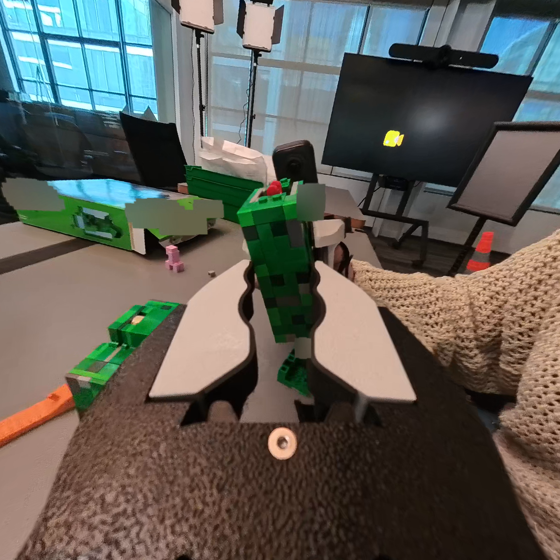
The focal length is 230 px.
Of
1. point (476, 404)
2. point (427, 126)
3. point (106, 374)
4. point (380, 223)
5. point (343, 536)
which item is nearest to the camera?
point (343, 536)

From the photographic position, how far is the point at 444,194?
3.669m

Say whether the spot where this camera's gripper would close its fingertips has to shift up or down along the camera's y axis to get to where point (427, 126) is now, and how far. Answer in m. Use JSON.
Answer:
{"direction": "up", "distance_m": 1.531}

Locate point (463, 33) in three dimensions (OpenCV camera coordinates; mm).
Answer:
(2202, -2963, 2826)

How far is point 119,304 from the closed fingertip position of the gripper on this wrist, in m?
0.258

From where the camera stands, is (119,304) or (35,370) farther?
(119,304)

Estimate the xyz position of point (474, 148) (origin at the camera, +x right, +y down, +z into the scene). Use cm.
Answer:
(196.1, -132.2, 236.9)

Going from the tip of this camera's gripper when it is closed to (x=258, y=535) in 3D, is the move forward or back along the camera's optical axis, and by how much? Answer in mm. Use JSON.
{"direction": "back", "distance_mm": 106}

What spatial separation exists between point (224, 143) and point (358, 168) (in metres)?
2.426

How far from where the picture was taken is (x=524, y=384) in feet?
0.760

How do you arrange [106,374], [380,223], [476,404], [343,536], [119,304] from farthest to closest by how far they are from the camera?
[380,223] > [476,404] > [119,304] > [106,374] > [343,536]

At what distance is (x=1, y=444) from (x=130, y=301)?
172 mm

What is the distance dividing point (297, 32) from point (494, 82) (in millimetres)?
2668

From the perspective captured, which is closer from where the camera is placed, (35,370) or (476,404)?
(35,370)

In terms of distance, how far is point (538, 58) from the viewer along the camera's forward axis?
297.9 cm

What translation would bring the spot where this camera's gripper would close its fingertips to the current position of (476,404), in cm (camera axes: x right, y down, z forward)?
(32.7, 21.7, 24.7)

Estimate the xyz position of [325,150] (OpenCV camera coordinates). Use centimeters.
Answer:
(50.8, -142.8, 259.9)

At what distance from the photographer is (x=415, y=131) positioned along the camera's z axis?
2.393 metres

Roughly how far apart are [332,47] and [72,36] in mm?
3969

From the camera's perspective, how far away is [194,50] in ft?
11.417

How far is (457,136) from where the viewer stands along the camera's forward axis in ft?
7.719

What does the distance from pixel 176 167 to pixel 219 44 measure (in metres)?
3.491

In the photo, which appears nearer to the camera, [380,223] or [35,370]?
[35,370]

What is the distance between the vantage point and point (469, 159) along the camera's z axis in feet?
7.911

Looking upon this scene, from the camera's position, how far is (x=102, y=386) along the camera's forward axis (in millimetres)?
152

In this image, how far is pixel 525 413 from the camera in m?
0.220

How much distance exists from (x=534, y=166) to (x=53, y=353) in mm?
1248
